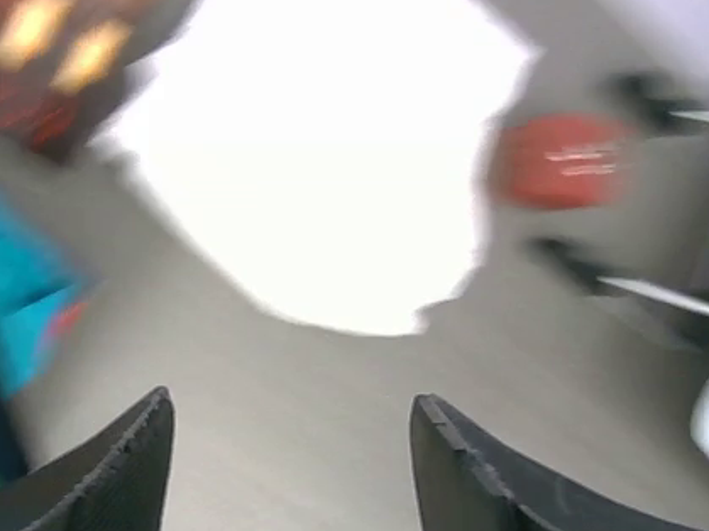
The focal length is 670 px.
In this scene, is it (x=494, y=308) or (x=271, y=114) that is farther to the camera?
(x=494, y=308)

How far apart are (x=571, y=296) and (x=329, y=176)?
225mm

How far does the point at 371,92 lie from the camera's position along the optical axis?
447 millimetres

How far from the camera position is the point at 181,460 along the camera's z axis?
411 mm

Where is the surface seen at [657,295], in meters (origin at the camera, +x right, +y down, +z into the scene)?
(0.240, 0.024, 0.540)

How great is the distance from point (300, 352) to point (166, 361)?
88 millimetres

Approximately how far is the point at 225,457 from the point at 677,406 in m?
0.380

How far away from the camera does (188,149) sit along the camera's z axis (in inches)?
15.05

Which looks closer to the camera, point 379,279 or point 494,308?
point 379,279

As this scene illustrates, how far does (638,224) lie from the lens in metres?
0.549

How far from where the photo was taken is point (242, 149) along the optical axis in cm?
39.6

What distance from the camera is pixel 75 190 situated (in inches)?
15.53

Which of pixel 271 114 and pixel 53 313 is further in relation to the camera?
pixel 271 114

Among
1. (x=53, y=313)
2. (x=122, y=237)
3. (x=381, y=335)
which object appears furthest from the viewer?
(x=381, y=335)

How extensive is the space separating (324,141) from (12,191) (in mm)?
189

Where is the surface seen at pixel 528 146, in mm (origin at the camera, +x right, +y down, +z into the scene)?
(121, -83, 481)

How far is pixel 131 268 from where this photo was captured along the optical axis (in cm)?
40.5

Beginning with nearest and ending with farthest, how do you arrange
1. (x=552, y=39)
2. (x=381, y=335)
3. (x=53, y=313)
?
(x=53, y=313), (x=381, y=335), (x=552, y=39)

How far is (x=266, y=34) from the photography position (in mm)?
424

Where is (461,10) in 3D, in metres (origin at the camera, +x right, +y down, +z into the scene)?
(0.074, -0.178, 0.485)

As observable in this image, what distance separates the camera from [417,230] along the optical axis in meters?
0.452

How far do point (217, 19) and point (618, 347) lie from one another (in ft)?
1.269

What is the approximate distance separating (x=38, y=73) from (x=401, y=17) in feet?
0.784
